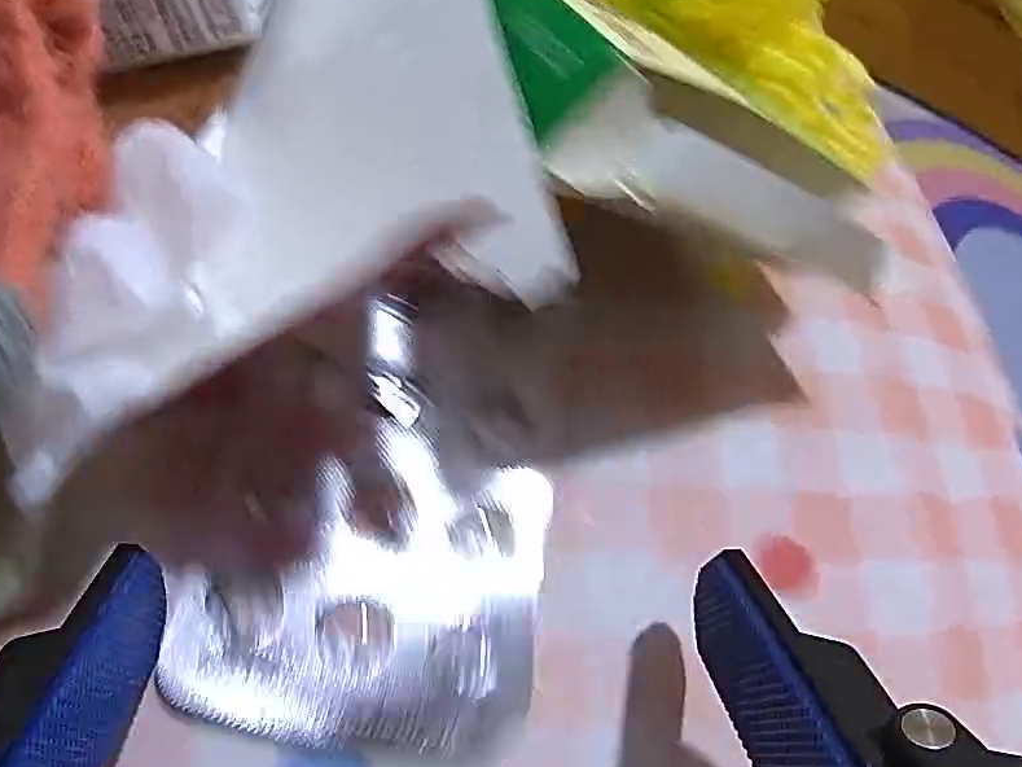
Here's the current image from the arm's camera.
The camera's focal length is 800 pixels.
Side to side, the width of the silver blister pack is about 5.3 cm.
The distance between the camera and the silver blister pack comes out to 12.0 cm.
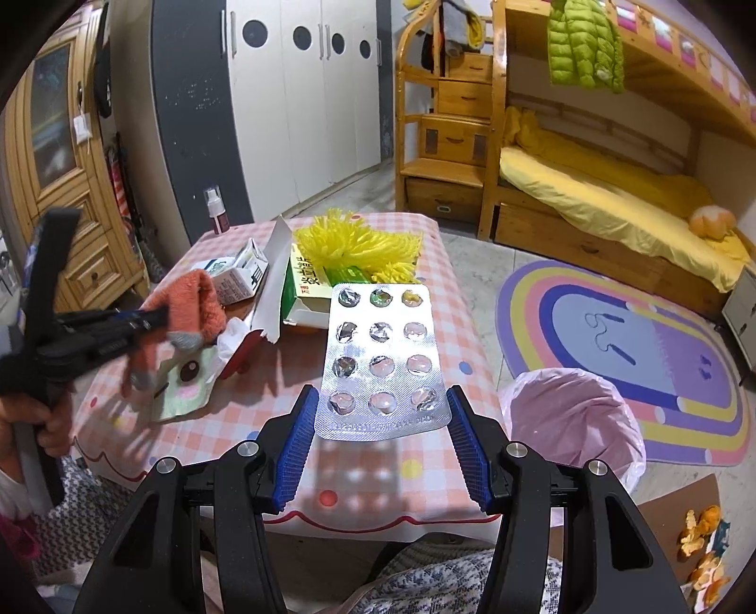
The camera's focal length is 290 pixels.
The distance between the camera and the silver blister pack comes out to 12.8 cm.
